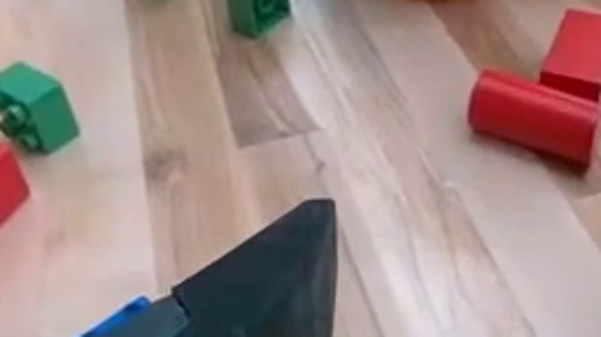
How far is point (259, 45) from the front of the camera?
43.6 centimetres

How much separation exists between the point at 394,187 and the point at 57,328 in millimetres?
148

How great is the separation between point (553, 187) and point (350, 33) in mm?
160

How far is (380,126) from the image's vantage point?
37.3 cm

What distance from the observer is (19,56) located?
1.466 feet

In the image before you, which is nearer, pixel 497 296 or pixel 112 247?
pixel 497 296

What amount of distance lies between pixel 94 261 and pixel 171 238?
0.03 metres

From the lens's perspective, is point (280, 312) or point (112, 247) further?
point (112, 247)

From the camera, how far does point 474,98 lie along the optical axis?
0.35m

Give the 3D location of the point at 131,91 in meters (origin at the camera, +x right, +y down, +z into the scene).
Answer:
(-0.087, -0.041, 0.414)

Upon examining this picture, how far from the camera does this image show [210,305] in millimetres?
75

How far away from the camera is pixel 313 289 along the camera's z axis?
0.09 metres

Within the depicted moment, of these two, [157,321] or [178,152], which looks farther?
[178,152]

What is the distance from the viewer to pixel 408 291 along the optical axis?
0.989 ft

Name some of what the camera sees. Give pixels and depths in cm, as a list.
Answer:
- red cylinder (534, 119): 33.6 cm

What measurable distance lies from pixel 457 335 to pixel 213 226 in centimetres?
11.7

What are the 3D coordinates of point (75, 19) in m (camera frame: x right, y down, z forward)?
(-0.132, -0.090, 0.472)

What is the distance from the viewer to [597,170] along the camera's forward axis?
0.34 metres
